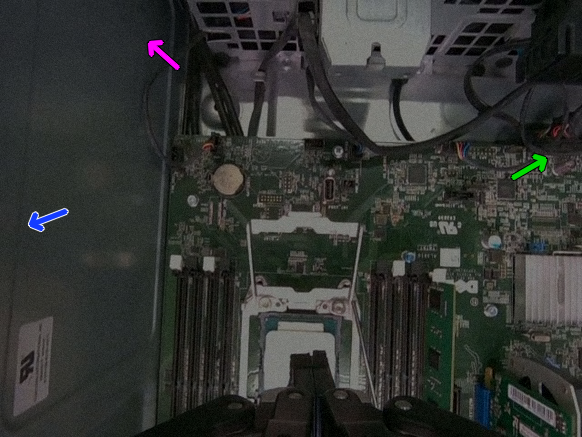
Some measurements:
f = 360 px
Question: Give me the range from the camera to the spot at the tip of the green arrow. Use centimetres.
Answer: 23.3 cm

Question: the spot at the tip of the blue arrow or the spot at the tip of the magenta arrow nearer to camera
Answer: the spot at the tip of the blue arrow

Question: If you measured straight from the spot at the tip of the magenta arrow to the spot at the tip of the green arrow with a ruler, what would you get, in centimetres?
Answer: 25.6 cm

